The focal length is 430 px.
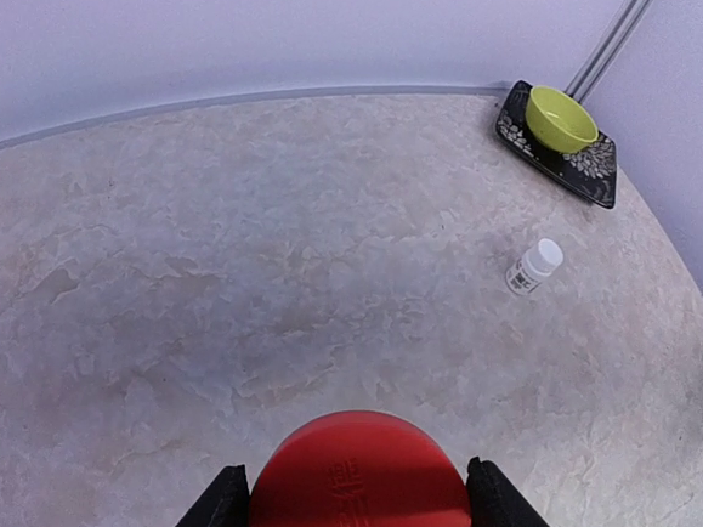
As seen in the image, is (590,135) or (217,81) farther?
(590,135)

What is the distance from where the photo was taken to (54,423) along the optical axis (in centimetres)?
24.6

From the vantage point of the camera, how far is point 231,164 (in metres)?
0.41

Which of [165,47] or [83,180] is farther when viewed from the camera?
[165,47]

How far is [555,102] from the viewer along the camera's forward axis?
0.55m

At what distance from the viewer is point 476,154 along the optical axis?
50.3 centimetres

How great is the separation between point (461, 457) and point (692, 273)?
577 mm

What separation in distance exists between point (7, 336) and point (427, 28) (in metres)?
0.58

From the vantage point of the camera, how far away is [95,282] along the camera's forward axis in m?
0.31

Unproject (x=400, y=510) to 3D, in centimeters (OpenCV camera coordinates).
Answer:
(1.0, 5.1, 7.8)

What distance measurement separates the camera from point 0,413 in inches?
9.23

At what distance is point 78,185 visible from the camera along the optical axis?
0.35 metres

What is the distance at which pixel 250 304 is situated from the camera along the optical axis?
33.5 cm

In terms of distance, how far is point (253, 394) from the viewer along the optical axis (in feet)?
0.98

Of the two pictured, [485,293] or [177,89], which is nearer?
[485,293]

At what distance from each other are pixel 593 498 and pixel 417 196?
13.64 inches

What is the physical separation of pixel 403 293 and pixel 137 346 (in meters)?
0.23

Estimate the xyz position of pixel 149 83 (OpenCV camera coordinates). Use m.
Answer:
(-0.232, -0.209, 0.429)

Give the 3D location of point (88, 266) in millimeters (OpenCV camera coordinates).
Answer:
(-222, 1, 316)

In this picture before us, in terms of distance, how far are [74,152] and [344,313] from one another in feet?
1.06

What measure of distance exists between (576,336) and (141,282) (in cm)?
41.1

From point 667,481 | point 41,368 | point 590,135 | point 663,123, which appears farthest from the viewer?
point 663,123

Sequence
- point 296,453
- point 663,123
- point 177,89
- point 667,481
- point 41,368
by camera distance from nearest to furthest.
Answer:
point 296,453 → point 41,368 → point 667,481 → point 177,89 → point 663,123
